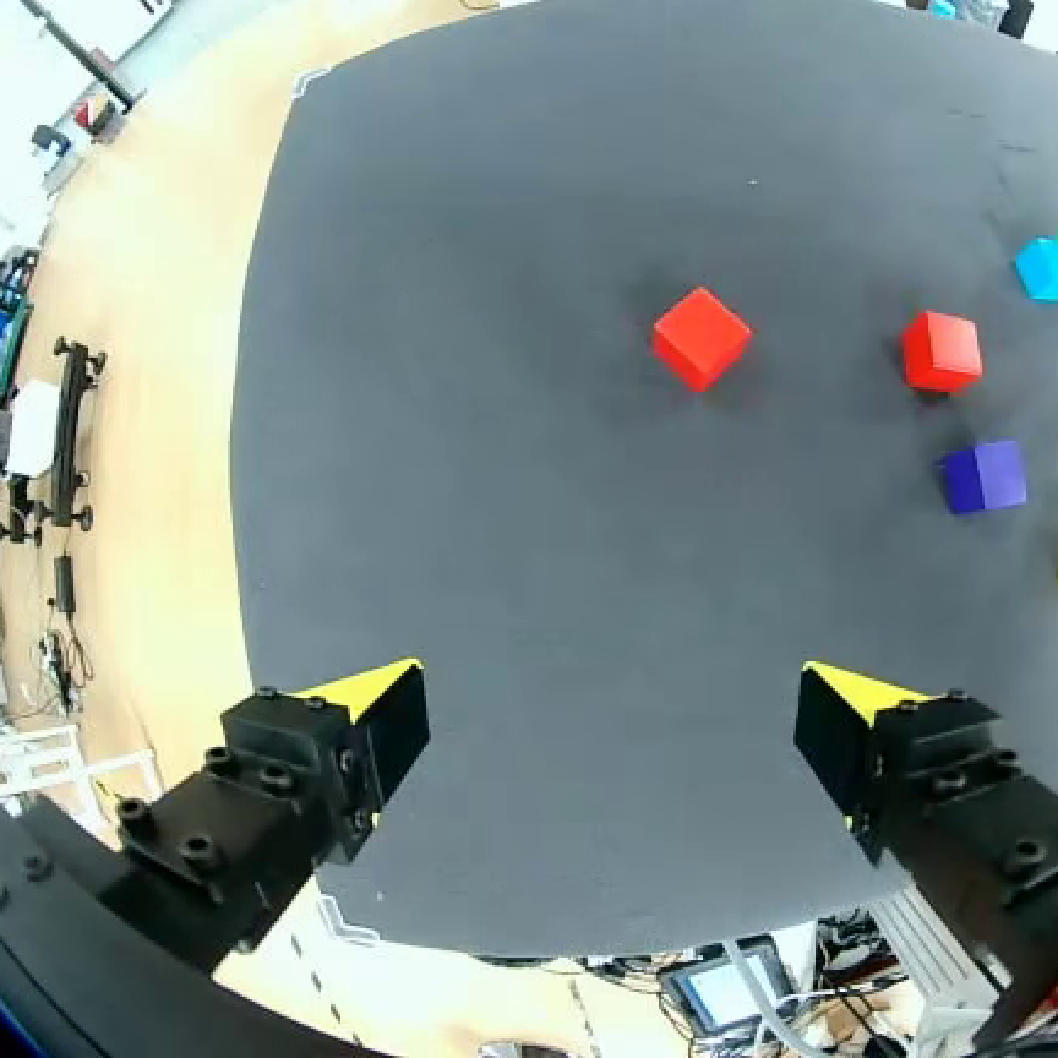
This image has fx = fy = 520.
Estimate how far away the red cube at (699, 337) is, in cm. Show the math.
True size: about 3.4 cm
Edge pixels: (672, 310), (728, 365)
Size in the image = sqrt((728 - 672)^2 + (365 - 310)^2) = 78 px
Distance from the camera = focal length * true size / size in the image = 520 * 3.4 / 78 = 22.7 cm
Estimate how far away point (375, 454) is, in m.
0.242
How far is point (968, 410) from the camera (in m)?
0.223
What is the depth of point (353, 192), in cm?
27.1
